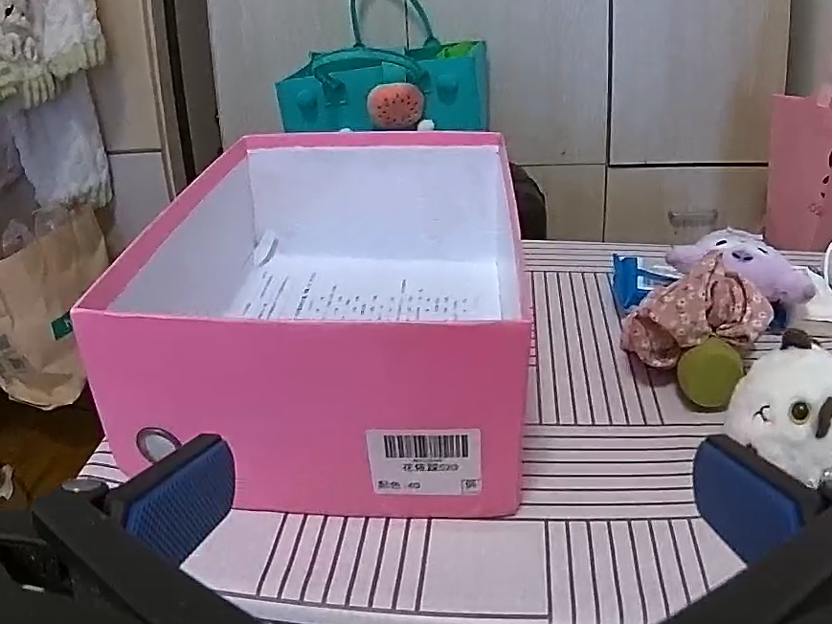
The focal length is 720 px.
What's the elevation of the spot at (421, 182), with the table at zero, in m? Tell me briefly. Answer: It's 0.074 meters up.
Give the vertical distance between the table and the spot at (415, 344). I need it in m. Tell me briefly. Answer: It's 0.102 meters up.
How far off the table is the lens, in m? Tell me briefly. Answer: The camera is at 0.251 meters.
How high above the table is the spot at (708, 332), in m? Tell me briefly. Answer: It's 0.045 meters up.
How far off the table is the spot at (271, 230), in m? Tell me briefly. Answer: It's 0.034 meters up.
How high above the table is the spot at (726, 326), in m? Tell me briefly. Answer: It's 0.049 meters up.
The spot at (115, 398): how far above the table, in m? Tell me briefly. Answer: Its height is 0.068 meters.
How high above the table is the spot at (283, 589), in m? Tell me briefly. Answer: It's 0.000 meters up.
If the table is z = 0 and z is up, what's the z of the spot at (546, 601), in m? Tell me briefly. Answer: It's 0.000 meters up.
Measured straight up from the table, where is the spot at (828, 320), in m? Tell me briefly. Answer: It's 0.016 meters up.
